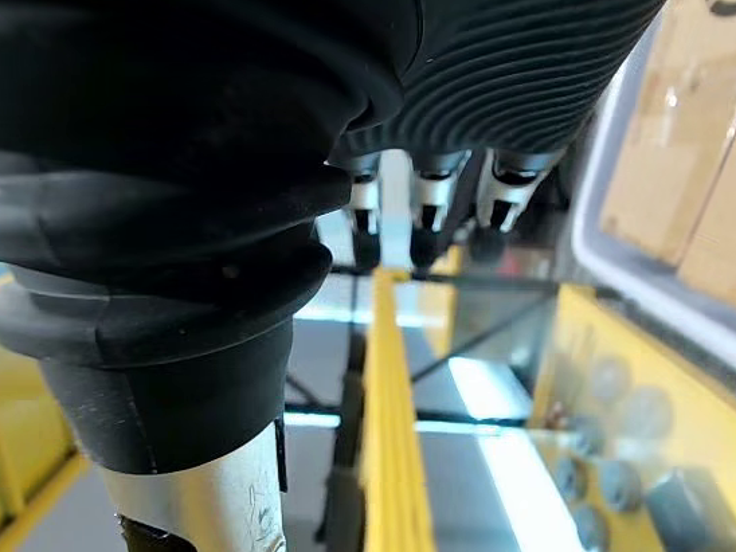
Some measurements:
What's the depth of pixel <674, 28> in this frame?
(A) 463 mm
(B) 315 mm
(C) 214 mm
B
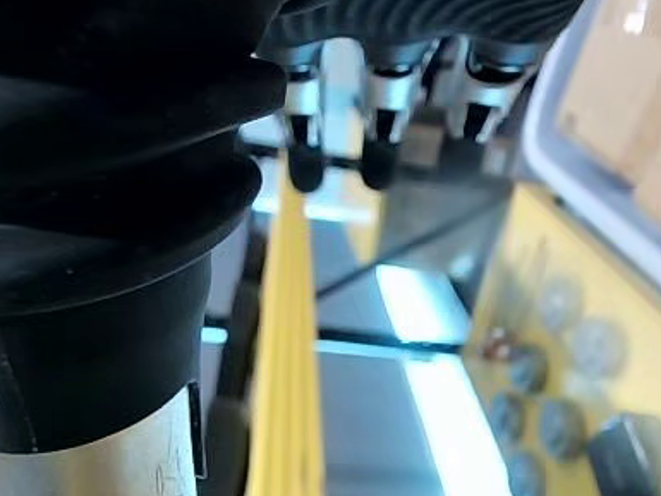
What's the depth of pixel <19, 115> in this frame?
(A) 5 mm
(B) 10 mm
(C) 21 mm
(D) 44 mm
D
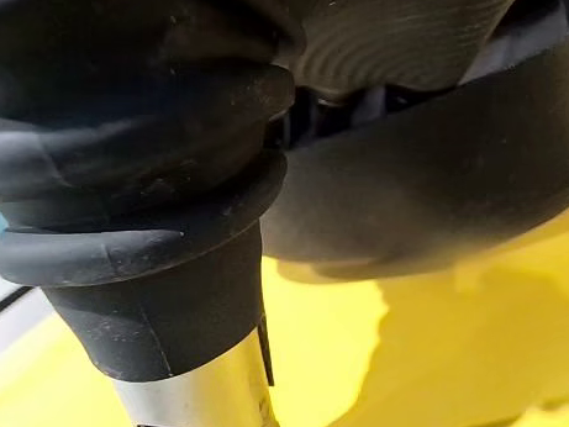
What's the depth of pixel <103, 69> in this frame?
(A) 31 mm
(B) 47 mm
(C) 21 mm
B
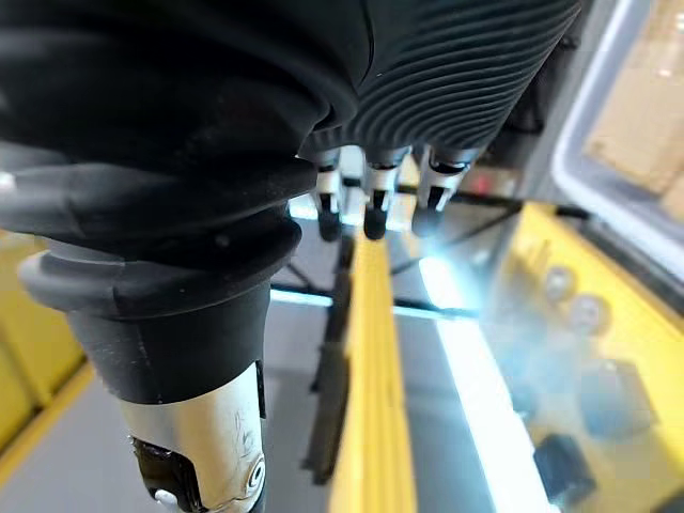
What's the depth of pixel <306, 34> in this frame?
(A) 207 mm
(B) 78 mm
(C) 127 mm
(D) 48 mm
D
